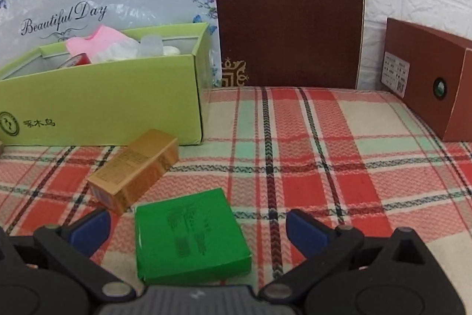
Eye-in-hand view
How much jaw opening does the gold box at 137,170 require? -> 3.9 cm
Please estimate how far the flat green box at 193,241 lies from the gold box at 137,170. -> 7.7 cm
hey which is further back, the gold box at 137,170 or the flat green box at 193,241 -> The gold box
